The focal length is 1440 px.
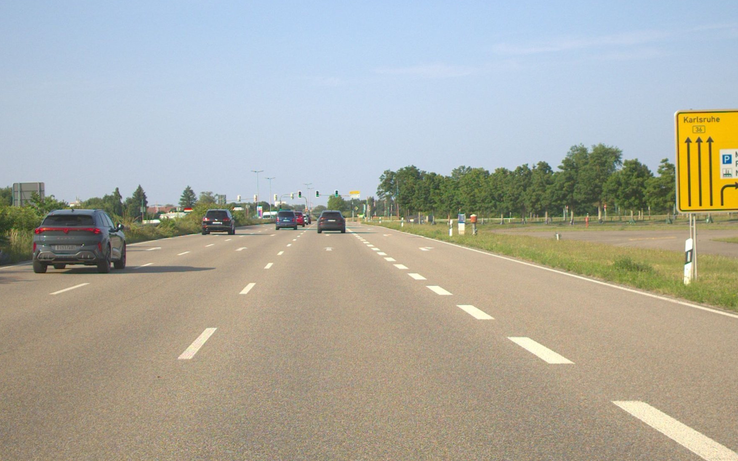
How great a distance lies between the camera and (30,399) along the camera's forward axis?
468 inches

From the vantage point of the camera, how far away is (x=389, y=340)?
17.4 m

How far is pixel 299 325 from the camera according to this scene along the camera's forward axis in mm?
19484

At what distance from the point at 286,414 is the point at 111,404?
158cm

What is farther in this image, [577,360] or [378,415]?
[577,360]

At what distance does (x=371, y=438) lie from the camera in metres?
9.88

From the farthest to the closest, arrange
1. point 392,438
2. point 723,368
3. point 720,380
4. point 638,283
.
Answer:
point 638,283, point 723,368, point 720,380, point 392,438

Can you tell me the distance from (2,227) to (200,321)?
24156mm

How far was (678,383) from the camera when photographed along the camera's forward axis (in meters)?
13.0

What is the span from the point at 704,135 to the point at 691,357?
1648cm

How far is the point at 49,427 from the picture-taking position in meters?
10.3

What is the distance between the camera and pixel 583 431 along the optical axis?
1019 centimetres

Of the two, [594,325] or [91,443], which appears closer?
[91,443]

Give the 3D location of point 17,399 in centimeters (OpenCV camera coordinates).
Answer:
(-287, 137, 1176)

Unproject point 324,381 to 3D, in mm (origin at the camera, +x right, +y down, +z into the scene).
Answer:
(-408, 1367, 13142)

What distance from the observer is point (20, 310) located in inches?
882

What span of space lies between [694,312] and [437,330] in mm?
5290

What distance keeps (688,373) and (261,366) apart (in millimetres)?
4185

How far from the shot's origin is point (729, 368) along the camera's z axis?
1434cm

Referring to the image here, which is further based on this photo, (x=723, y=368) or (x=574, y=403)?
(x=723, y=368)

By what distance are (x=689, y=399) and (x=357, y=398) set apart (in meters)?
2.75

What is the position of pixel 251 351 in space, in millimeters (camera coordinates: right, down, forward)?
(-1293, 1326, 15941)

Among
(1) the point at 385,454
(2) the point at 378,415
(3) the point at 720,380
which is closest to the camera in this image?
(1) the point at 385,454
